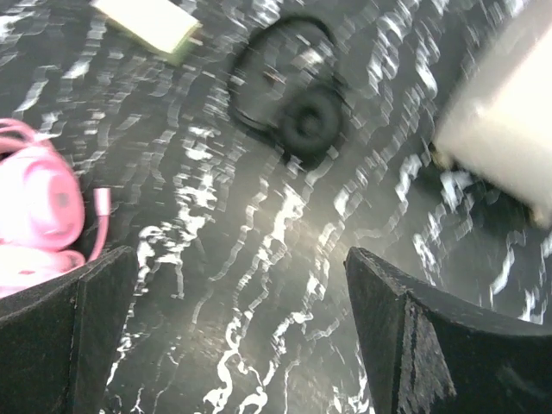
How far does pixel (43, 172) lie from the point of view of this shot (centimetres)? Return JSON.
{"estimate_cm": 36.3}
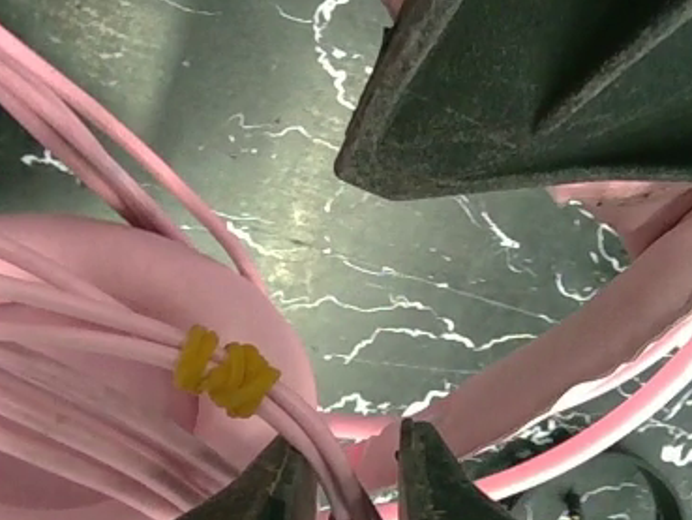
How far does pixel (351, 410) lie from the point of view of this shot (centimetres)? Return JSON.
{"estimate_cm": 35.8}
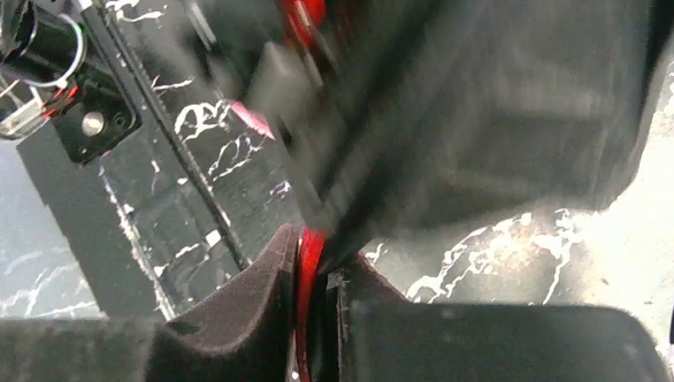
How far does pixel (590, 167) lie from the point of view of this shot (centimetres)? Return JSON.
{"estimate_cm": 9.5}
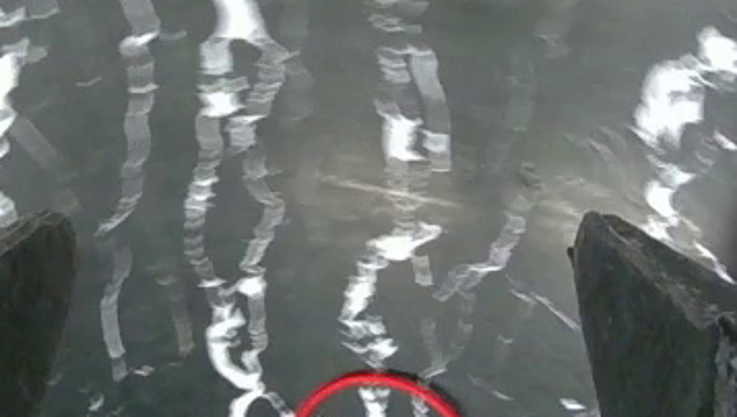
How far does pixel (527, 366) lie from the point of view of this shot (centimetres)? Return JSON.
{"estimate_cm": 33.2}
